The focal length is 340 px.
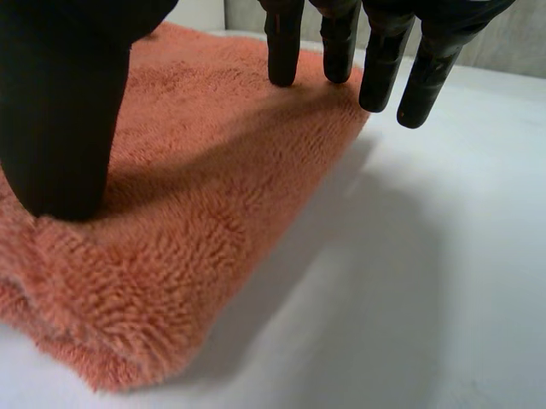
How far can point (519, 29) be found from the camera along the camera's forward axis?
46.8cm

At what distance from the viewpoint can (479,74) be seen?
1.516 feet

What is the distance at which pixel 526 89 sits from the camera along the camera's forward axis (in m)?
0.405

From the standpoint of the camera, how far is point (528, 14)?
1.500 ft

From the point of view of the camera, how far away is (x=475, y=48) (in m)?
0.511

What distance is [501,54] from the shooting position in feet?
1.620

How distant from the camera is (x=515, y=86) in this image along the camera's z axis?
0.415m
